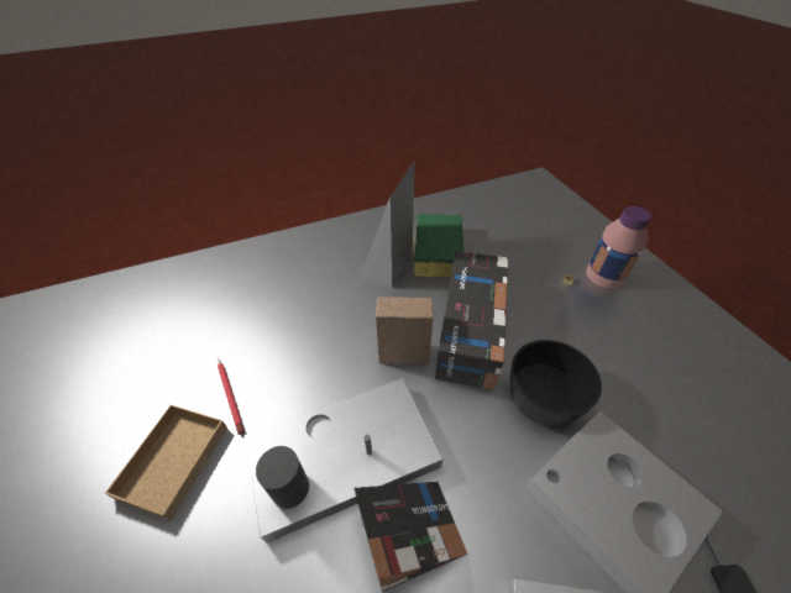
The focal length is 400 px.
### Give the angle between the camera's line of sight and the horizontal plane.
About 47 degrees

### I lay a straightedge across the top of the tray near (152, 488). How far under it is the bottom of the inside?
About 0.6 inches

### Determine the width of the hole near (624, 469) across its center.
About 1.1 inches

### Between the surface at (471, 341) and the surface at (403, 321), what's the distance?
About 2.9 inches

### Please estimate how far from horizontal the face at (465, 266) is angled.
About 0 degrees

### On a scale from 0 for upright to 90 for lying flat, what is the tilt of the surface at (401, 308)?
About 90 degrees

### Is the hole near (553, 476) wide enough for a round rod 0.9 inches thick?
No

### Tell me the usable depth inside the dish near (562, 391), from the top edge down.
About 1.4 inches

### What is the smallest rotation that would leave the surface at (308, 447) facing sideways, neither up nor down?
About 90 degrees

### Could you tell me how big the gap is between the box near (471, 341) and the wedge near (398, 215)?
About 2.8 inches

